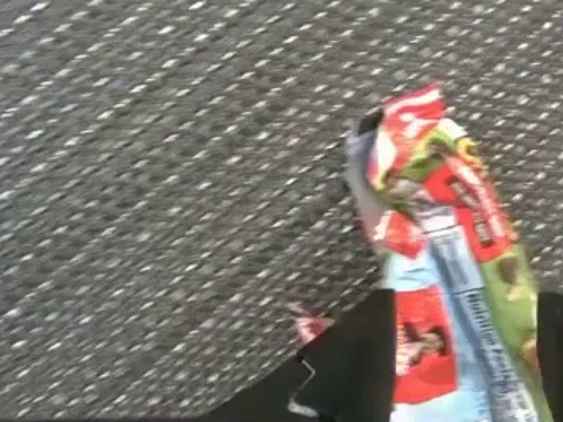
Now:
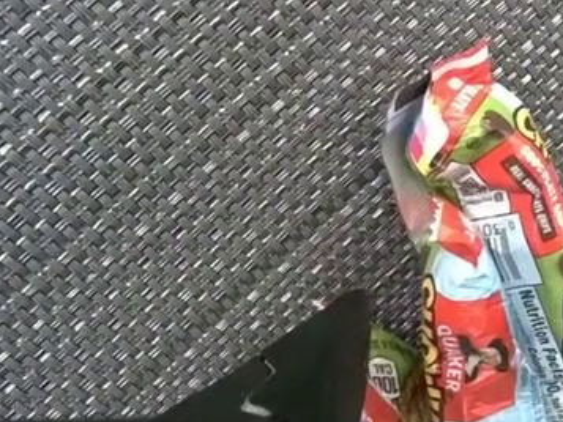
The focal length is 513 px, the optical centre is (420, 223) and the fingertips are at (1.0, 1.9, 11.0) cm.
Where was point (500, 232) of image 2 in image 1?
[449, 242]
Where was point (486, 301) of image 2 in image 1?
[424, 292]
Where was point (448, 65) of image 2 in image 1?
[402, 102]
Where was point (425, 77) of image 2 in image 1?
[379, 111]
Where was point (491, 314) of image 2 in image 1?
[429, 304]
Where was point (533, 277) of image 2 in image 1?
[477, 282]
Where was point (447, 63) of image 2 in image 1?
[400, 101]
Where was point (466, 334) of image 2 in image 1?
[409, 322]
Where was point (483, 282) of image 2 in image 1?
[420, 275]
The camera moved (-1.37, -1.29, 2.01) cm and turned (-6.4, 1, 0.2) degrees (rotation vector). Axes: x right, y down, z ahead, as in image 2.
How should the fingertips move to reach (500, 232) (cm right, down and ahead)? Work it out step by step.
Match in image 1: (449, 242)
Lens distortion: small
Without the rotation = (449, 242) rotated by (6.4, -1, -0.2) degrees = (440, 185)
Shift in x = 440 - 500 = -60 px
Pixels from centre = 440 - 420 = 20 px
Depth = (focal length * move right - pixels from centre * move ahead) / shift = (513 * (-1.37) - 20 * 2.01) / (-60) = (-702.81 - 40.2) / (-60) = -743.01 / (-60) = 12.4 cm
Right of the camera = (x - centre x) * depth / focal length = (500 - 420) * 12.4 / 513 = 1.9 cm
Down from the camera = (y - centre y) * depth / focal length = (232 - 223) * 12.4 / 513 = 0.2 cm
Offset = (right, down, depth) - fingertips = (1.9, 0.2, 12.4) - (1.0, 1.9, 11.0) = (0.9, -1.7, 1.4) cm
If I closed now, would that point be between the fingertips? no
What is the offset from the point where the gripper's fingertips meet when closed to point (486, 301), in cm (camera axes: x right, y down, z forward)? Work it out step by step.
Match in image 1: (424, 292)
Lens distortion: small
Without the rotation = (424, 292) rotated by (6.4, -1, -0.2) degrees = (415, 234)
Shift in x = 415 - 486 = -71 px
Pixels from centre = 415 - 420 = -5 px
Depth = (focal length * move right - pixels from centre * move ahead) / shift = (513 * (-1.37) - (-5) * 2.01) / (-71) = (-702.81 - (-10.05)) / (-71) = -692.76 / (-71) = 9.8 cm
Right of the camera = (x - centre x) * depth / focal length = (486 - 420) * 9.8 / 513 = 1.3 cm
Down from the camera = (y - centre y) * depth / focal length = (301 - 223) * 9.8 / 513 = 1.5 cm
Offset = (right, down, depth) - fingertips = (1.3, 1.5, 9.8) - (1.0, 1.9, 11.0) = (0.3, -0.4, -1.2) cm
If I closed now, would that point be between the fingertips? yes
